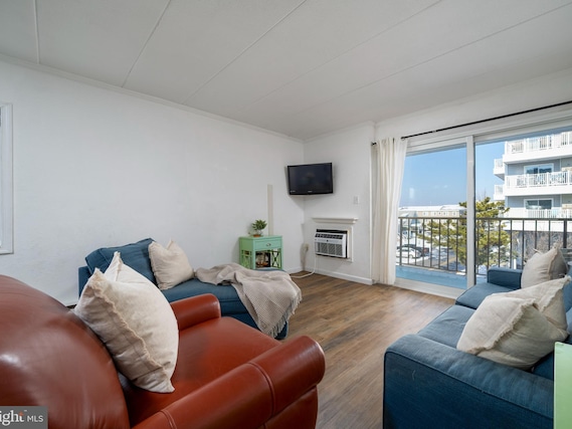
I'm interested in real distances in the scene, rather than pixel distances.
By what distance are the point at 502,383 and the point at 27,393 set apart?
1.26 m

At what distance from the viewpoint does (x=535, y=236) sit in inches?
111

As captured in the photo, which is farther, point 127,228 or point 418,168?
point 418,168

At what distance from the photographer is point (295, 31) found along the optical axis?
73.1 inches

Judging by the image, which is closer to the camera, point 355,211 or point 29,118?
point 29,118

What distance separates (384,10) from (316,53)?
0.63 meters

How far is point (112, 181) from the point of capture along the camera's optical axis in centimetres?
278

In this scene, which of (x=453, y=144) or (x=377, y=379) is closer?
(x=377, y=379)

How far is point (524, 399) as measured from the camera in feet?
2.36

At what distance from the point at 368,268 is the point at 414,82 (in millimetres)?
2506

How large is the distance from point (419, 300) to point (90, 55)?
4.20m

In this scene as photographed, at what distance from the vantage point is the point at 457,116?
2960 millimetres

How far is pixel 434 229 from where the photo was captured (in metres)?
3.76

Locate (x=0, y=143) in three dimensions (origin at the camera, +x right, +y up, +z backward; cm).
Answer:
(-248, 62, -231)

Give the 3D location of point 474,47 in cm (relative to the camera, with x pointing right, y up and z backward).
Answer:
(156, 137, -196)

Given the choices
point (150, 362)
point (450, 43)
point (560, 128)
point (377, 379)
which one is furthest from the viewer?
point (560, 128)

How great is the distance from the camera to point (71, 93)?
2.57m

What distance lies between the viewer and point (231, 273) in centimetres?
229

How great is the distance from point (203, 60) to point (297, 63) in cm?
84

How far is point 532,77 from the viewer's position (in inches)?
94.1

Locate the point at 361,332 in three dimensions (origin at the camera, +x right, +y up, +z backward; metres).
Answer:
(0.70, -1.08, -2.25)

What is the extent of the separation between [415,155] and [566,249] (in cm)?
199

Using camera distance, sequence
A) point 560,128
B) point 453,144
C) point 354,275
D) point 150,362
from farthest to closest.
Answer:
point 354,275 > point 453,144 > point 560,128 > point 150,362
